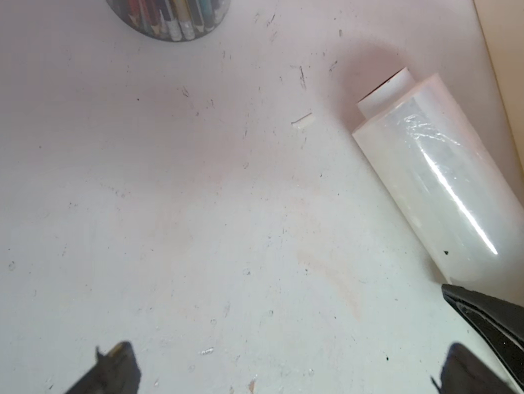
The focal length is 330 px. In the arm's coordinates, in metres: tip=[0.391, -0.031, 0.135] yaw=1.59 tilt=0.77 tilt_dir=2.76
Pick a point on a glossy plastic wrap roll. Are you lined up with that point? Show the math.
Glossy plastic wrap roll: pixel (417, 138)
Going straight down, the gripper lands at: (215, 304)
Gap right in the image ≈ 0.115 m
Gap up in the image ≈ 0.095 m
Image right, in the arm's axes = (cos(yaw), sin(yaw)) = (cos(1.59), sin(1.59)) = (-0.019, 1.000)
Image up, in the arm's axes = (-sin(yaw), cos(yaw)) = (-1.000, -0.019)
Move = gap right · image right + gap up · image up = 0.115 · (-0.019, 1.000) + 0.095 · (-1.000, -0.019) = (-0.097, 0.113) m
Target = tip + move = (0.391, -0.031) + (-0.097, 0.113) = (0.294, 0.082) m
Length of the move = √((-0.097)² + 0.113²) = 0.149 m
Lined up (within 0.02 m)? 0.149 ≥ 0.02, so no
